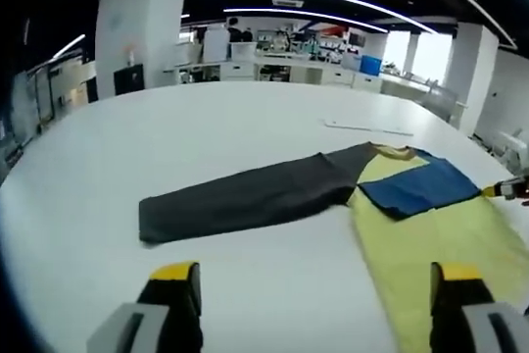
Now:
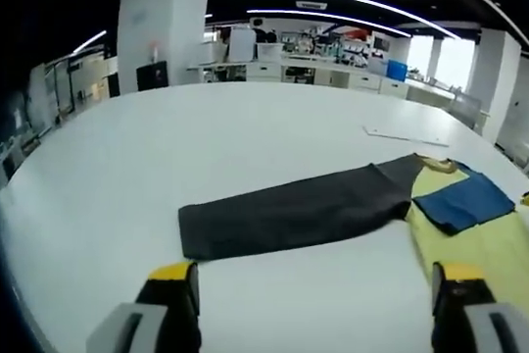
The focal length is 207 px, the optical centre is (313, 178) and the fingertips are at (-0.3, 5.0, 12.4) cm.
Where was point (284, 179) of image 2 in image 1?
[234, 171]
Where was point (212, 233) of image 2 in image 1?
[165, 221]
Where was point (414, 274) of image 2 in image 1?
[352, 256]
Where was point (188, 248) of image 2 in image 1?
[144, 233]
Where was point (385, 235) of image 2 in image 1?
[325, 220]
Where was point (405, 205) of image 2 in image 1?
[347, 190]
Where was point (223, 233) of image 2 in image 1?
[174, 220]
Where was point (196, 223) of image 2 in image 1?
[153, 212]
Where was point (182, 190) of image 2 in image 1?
[145, 185]
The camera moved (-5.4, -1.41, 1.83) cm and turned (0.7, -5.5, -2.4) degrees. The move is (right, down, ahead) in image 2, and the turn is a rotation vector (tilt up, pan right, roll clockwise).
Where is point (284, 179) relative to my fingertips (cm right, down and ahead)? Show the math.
Match in image 1: (234, 171)
Lens distortion: too large to triangulate
Depth ≈ 31.0 cm
Right of the camera = (x − centre x) × depth / focal length = (284 − 313) × 31.0 / 207 = -4.3 cm
Down from the camera = (y − centre y) × depth / focal length = (179 − 178) × 31.0 / 207 = 0.1 cm
From the fingertips = (right, down, depth) − fingertips = (-4.3, 0.1, 31.0) − (-0.3, 5.0, 12.4) = (-4.0, -4.9, 18.6) cm
Between the fingers? no
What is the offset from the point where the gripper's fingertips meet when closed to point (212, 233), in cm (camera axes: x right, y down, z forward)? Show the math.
Match in image 1: (165, 221)
Lens distortion: too large to triangulate
Depth ≈ 20.9 cm
Right of the camera ≈ -11.5 cm
Down from the camera ≈ 6.2 cm
From the fingertips = (right, down, depth) − fingertips = (-11.5, 6.2, 20.9) − (-0.3, 5.0, 12.4) = (-11.2, 1.2, 8.5) cm
Between the fingers? no
